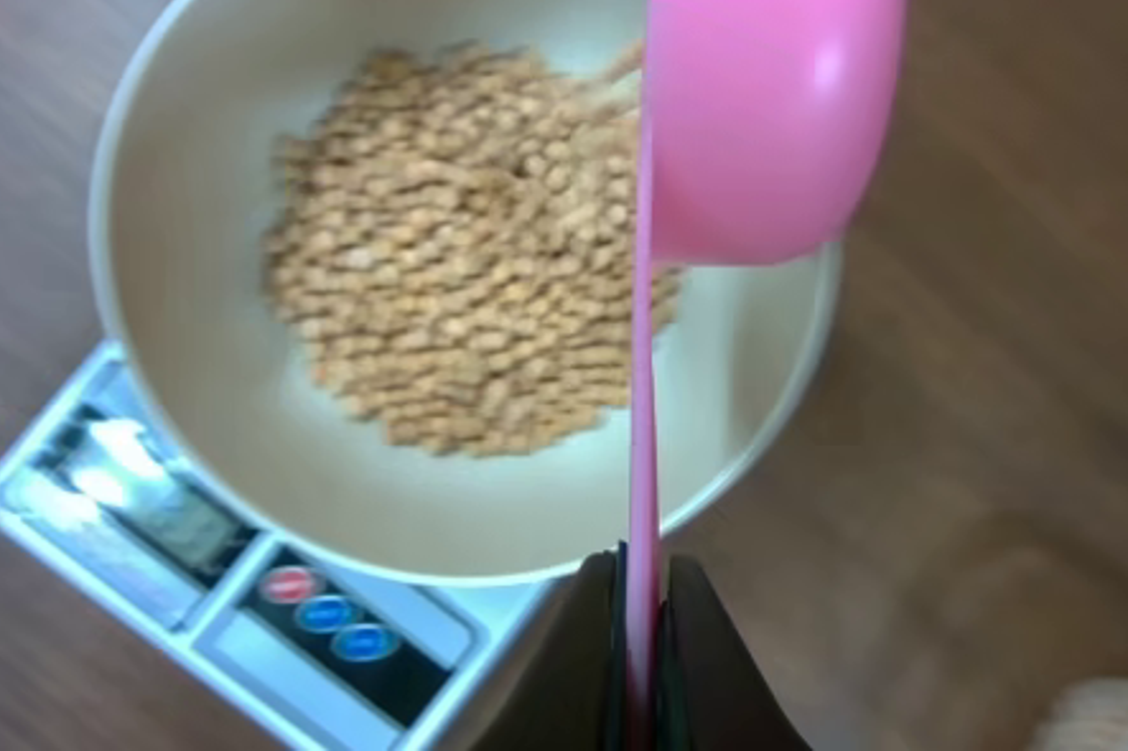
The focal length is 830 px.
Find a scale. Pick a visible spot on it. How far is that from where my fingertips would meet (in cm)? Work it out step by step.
Where the fingertips would meet: at (641, 594), depth ≈ 9.5 cm
Scale: at (350, 652), depth ≈ 25.0 cm
Ahead = object depth - fingertip depth = 25.0 - 9.5 = 15.5 cm
Right of the fingertips ≈ -8.9 cm
Down from the fingertips ≈ 7.5 cm
Distance = sqrt(ahead^2 + right^2 + down^2) = sqrt(15.5^2 + (-8.9)^2 + 7.5^2) = 19.4 cm
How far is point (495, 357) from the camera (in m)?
0.234
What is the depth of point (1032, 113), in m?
0.336
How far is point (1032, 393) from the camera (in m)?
0.319
